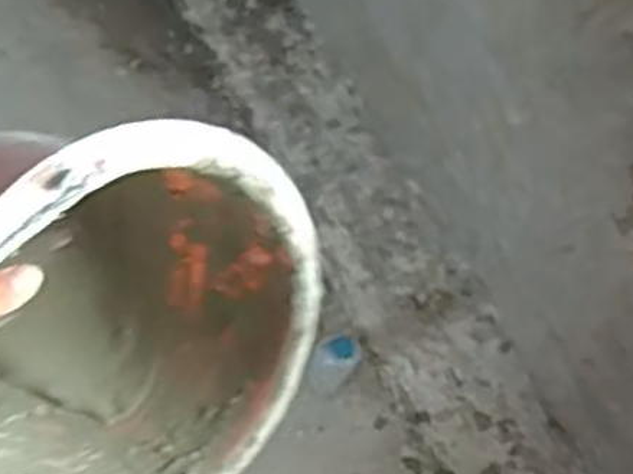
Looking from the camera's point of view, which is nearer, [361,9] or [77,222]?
[77,222]

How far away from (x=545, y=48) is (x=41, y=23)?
0.955 meters

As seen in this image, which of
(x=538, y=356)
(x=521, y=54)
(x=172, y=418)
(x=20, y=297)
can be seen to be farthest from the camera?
(x=538, y=356)

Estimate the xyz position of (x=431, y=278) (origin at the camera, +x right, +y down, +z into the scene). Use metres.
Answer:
(0.187, 0.071, 1.651)

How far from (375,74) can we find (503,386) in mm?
538

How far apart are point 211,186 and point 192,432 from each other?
0.182m

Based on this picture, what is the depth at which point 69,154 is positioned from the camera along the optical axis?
0.501 metres

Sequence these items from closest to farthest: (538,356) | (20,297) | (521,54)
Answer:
1. (20,297)
2. (521,54)
3. (538,356)

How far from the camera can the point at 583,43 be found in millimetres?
1136

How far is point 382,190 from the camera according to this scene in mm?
1691

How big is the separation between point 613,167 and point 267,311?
62.7 centimetres

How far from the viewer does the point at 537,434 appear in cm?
157.9

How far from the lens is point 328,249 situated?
5.527 ft

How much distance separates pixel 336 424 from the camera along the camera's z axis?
160.2 cm

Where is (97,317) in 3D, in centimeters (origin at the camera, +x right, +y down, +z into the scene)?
(-17.3, 6.3, 76.6)

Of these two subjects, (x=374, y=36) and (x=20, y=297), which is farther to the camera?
(x=374, y=36)

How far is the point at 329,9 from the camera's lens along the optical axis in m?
1.710

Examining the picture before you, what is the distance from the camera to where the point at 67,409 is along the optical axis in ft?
2.308

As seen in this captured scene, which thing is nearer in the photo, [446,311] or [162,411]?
[162,411]

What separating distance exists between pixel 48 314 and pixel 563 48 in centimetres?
68.9

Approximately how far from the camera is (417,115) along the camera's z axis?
155.3cm

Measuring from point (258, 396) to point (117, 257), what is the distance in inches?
6.21

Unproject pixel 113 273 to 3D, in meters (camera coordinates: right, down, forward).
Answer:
(-0.156, 0.027, 0.746)
